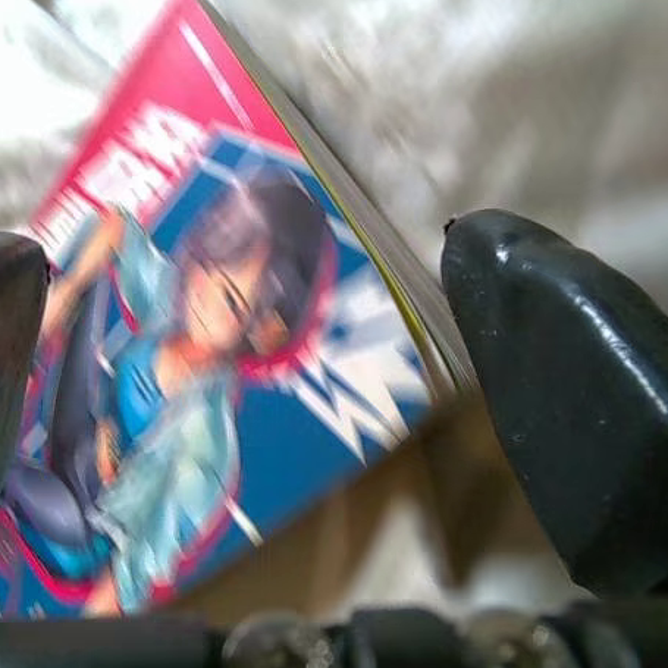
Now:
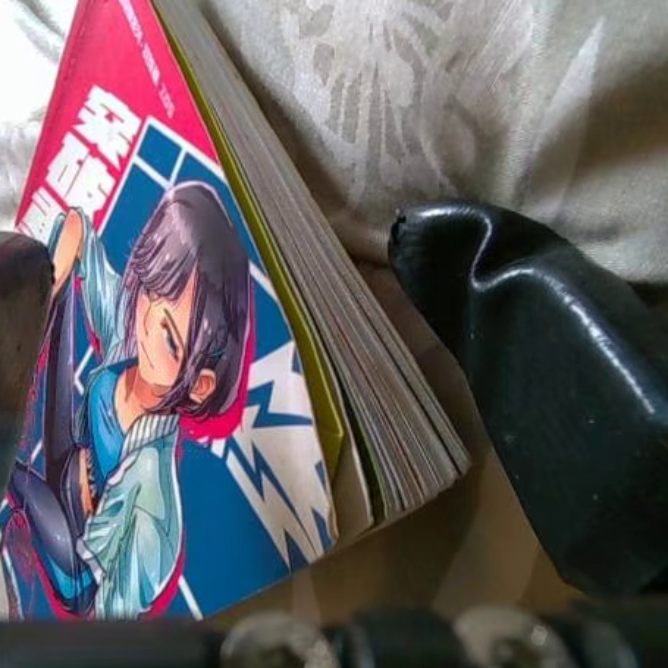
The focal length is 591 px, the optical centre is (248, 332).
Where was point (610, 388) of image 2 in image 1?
on the gripper
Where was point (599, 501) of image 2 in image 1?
on the gripper
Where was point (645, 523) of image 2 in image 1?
on the gripper
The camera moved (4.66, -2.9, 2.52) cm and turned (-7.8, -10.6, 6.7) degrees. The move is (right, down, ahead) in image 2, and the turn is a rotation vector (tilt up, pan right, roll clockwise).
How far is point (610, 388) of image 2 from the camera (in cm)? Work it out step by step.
Same point in image 1: it moves with the camera, so can't triangulate
Depth by eye ≈ 6.0 cm
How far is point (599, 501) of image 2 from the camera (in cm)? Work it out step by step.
Same point in image 1: it moves with the camera, so can't triangulate
Depth by eye ≈ 6.2 cm
